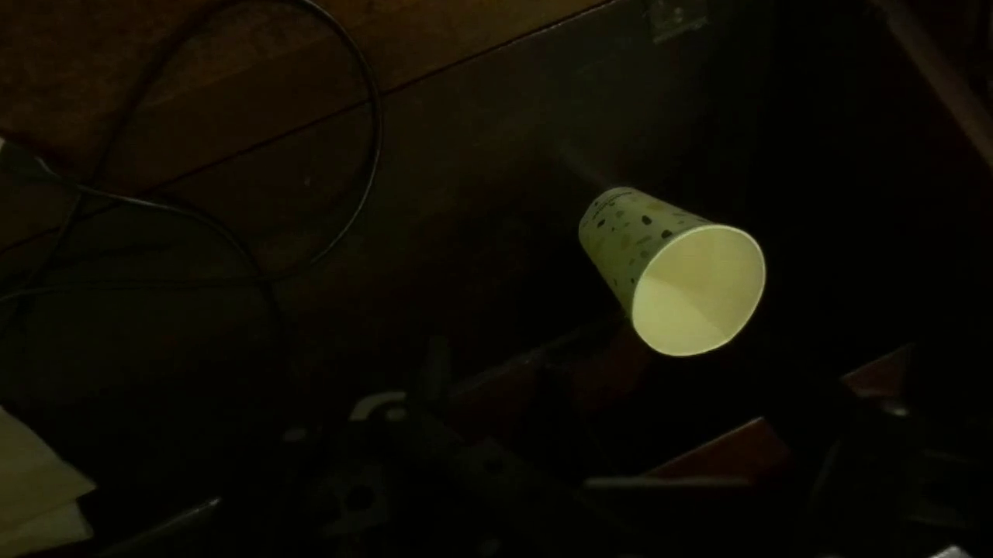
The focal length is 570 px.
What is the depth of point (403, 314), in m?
0.410
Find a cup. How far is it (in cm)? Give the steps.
Pixel: (680, 264)
Edges: (583, 246), (753, 311)
Apparent span = √((753 − 583)² + (311 − 246)²) = 182 px
Actual span ≈ 11.5 cm
Depth = focal length × actual span / apparent span = 570 × 11.5 / 182 = 36.0 cm
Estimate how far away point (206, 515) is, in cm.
42.8
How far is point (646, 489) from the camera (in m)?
0.094
